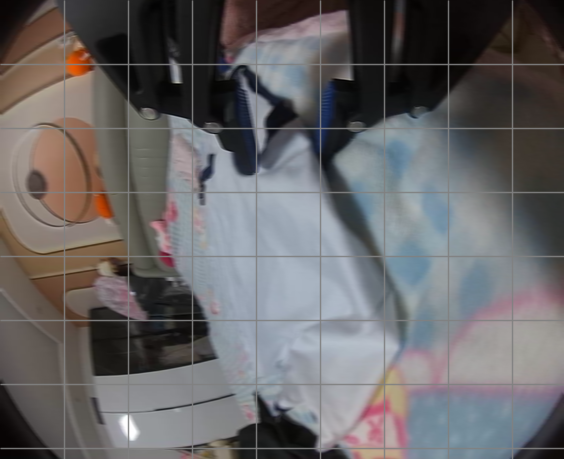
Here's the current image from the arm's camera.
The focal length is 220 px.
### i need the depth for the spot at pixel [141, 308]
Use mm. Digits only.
1695

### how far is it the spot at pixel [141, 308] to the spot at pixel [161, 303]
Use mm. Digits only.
251

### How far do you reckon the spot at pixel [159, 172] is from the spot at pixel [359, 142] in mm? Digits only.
1096

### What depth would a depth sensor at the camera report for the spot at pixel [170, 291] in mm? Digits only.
2042

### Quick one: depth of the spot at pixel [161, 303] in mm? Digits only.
1912

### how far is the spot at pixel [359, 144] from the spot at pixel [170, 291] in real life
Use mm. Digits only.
2475

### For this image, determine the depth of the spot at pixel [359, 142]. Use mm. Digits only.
86

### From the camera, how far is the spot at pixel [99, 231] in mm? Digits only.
1145

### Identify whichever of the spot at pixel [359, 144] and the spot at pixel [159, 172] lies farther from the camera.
spot at pixel [159, 172]

